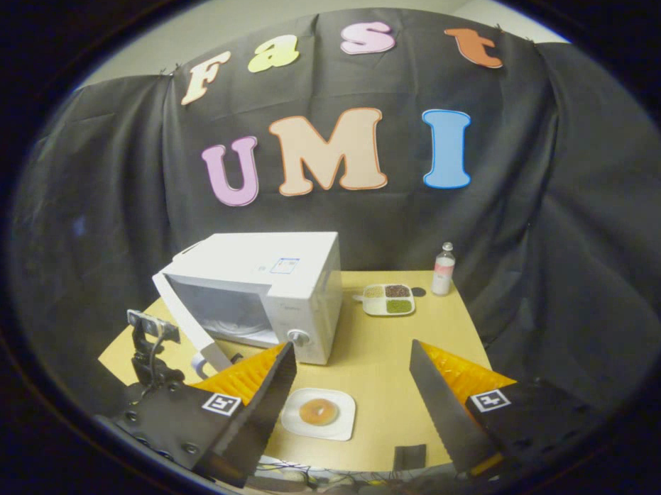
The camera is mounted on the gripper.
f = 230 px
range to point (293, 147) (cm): 66
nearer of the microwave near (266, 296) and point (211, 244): microwave near (266, 296)
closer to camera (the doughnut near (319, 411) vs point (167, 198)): doughnut near (319, 411)
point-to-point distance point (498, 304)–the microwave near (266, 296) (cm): 90
